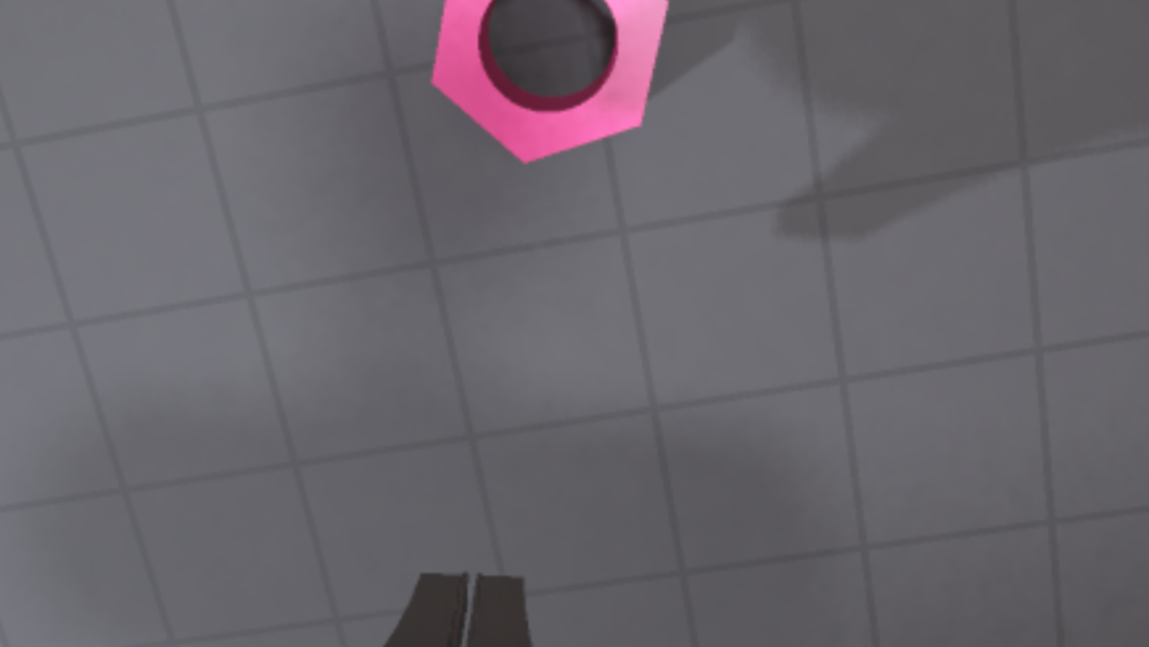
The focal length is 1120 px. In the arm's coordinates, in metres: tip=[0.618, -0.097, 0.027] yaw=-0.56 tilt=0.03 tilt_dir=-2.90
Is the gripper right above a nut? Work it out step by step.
Nut: pixel (505, 99)
Where the gripper would land: (505, 411)
Offset right in the picture ≈ 0.000 m
Offset up in the picture ≈ 0.058 m
Picture right, in the arm's axes = (cos(yaw), sin(yaw)) = (cos(-0.56), sin(-0.56)) = (0.847, -0.531)
Picture up, in the arm's axes = (-sin(yaw), cos(yaw)) = (0.531, 0.847)
Move = offset right · picture right + offset up · picture up = 0.000 · (0.847, -0.531) + 0.058 · (0.531, 0.847) = (0.031, 0.049) m
Goal = tip + move = (0.618, -0.097) + (0.031, 0.049) = (0.649, -0.048) m
Length of the move = √(0.031² + 0.049²) = 0.058 m
Lined up (within 0.02 m)? 0.058 ≥ 0.02, so no
